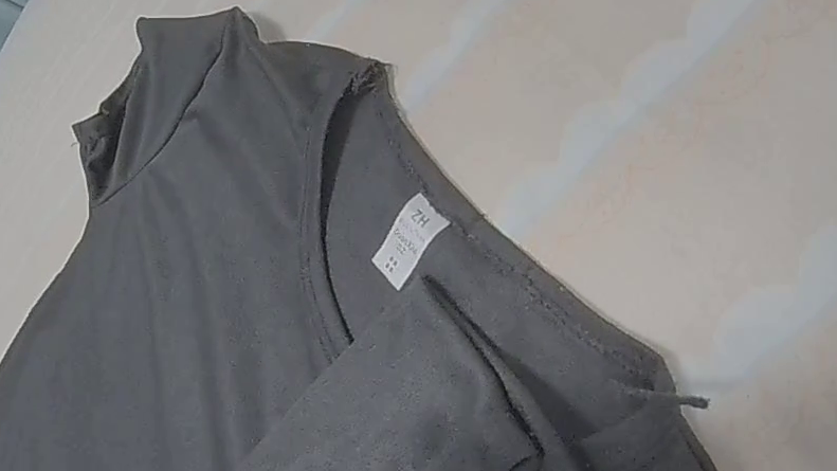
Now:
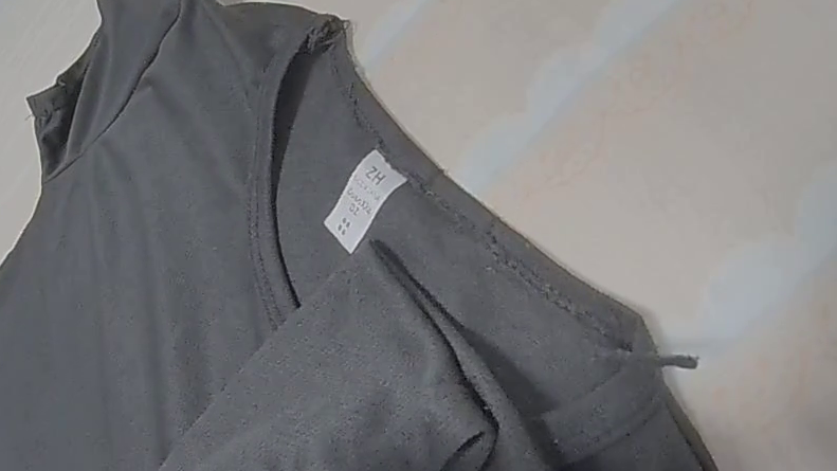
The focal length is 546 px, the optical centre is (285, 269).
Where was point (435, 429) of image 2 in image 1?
[487, 452]
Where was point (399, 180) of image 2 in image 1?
[443, 223]
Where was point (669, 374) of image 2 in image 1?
[684, 411]
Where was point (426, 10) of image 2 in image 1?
[464, 57]
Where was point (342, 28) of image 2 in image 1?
[384, 71]
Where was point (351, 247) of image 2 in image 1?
[399, 283]
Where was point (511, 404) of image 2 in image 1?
[554, 431]
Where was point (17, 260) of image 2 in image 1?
[66, 282]
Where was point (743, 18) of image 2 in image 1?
[759, 77]
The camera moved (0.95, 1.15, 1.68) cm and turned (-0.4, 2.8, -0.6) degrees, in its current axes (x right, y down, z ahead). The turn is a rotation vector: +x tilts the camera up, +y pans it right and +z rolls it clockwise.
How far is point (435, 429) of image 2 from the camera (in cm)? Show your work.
Match in image 1: (487, 452)
Lens distortion: too large to triangulate
Depth by eye ≈ 13.4 cm
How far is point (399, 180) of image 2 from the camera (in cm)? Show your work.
Match in image 1: (443, 223)
Lens distortion: small
Corrected for the turn = (443, 223) rotated by (0.4, -2.8, 0.6) degrees = (415, 221)
Parallax in y = 221 − 180 = 41 px
Pixels from centre = 221 − 269 = -48 px
Depth = (focal length × move down − pixels from centre × move ahead) ÷ parallax = (546 × 1.15 − (-48) × 1.68) ÷ 41 = (627.9 − (-80.64)) ÷ 41 = 708.54 ÷ 41 = 17.3 cm
